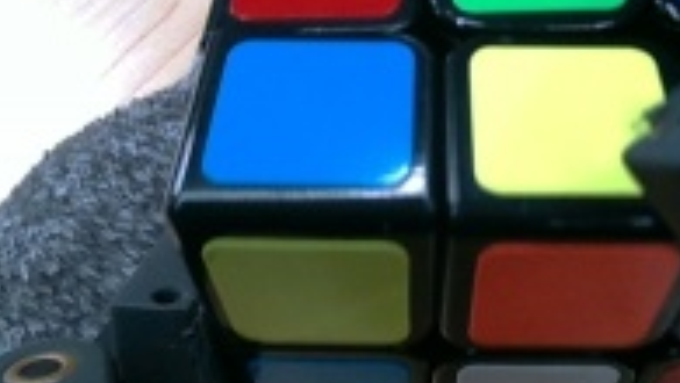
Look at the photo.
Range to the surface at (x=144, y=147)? 16.4 cm
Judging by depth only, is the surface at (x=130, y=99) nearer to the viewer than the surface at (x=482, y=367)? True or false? False
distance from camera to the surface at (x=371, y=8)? 5.7 cm
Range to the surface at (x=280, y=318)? 6.2 cm
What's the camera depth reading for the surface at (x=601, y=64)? 5.2 cm
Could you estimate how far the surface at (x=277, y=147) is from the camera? 5.2 cm
